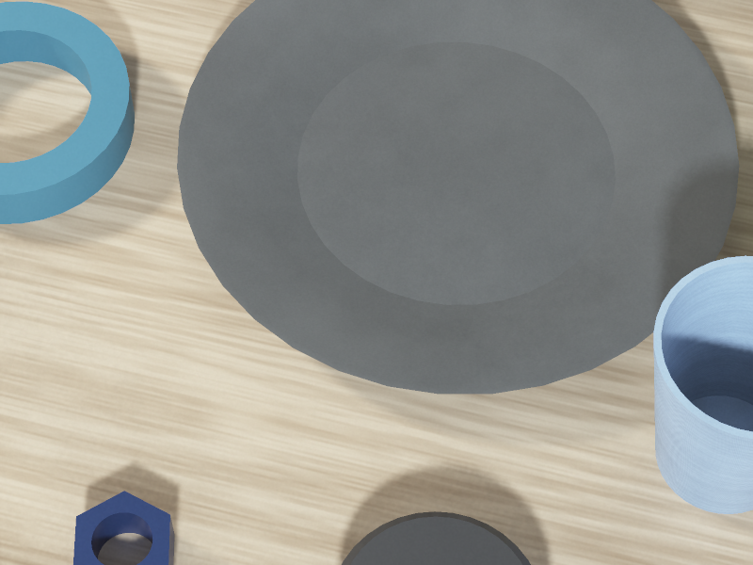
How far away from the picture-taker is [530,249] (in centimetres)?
89.0

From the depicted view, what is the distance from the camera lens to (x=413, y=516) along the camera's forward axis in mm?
791

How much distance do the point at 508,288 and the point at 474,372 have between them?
0.055 meters

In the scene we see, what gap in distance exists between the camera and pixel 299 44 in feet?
3.083

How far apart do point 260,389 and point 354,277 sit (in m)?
0.068

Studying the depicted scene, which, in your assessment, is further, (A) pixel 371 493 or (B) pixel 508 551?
(A) pixel 371 493

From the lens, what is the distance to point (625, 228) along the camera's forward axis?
0.892 meters

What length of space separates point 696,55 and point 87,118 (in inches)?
11.26

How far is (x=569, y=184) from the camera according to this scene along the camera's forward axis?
0.909 m

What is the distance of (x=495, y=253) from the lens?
0.889 meters

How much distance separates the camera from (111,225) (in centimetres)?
90.1

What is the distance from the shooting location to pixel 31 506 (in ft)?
2.719

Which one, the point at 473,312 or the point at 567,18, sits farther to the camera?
the point at 567,18

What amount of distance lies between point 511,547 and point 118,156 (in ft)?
0.888

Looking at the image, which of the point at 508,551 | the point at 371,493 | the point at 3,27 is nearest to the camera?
the point at 508,551

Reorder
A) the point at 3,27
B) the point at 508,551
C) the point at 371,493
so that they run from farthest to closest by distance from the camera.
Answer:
1. the point at 3,27
2. the point at 371,493
3. the point at 508,551

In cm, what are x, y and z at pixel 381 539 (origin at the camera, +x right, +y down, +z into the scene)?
(0.2, 10.2, 78.3)

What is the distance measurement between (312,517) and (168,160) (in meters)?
0.194

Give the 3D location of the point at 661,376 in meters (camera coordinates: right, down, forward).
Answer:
(0.110, 0.036, 0.757)

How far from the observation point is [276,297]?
862mm

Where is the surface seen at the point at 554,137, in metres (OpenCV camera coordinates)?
(0.084, -0.068, 0.922)

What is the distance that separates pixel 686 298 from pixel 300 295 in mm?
177
